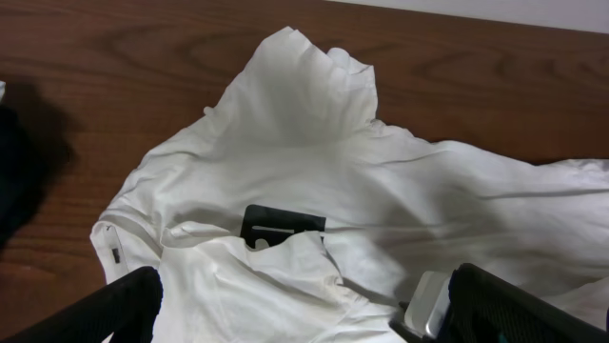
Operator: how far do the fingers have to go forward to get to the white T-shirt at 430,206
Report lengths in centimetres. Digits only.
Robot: 23.7
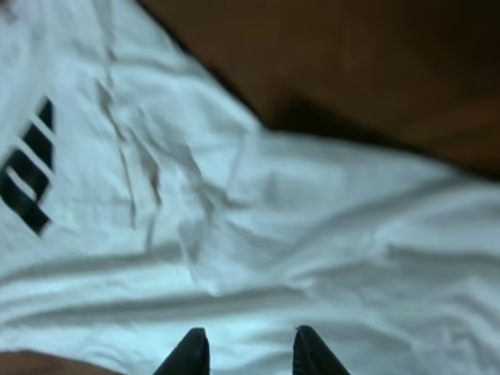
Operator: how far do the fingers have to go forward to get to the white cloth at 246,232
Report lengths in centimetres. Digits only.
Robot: 20.5
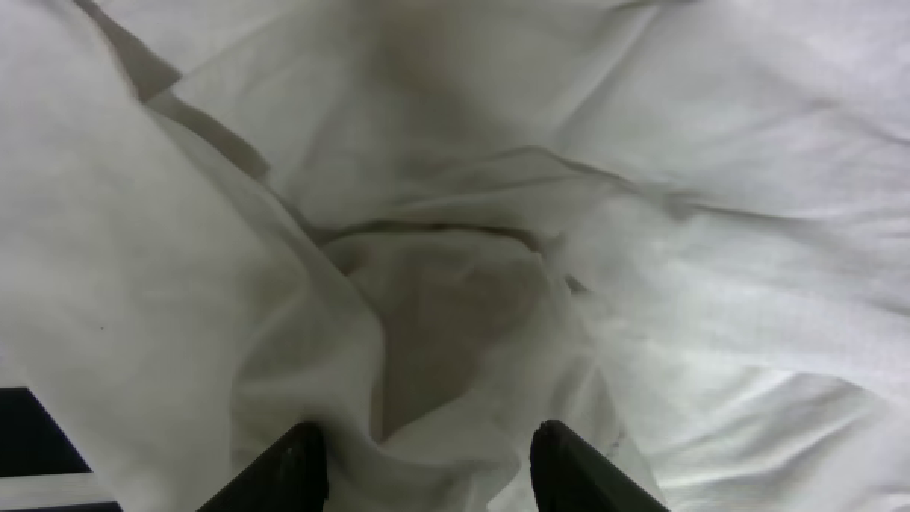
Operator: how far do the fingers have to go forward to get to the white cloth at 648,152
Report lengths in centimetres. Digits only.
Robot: 6.9
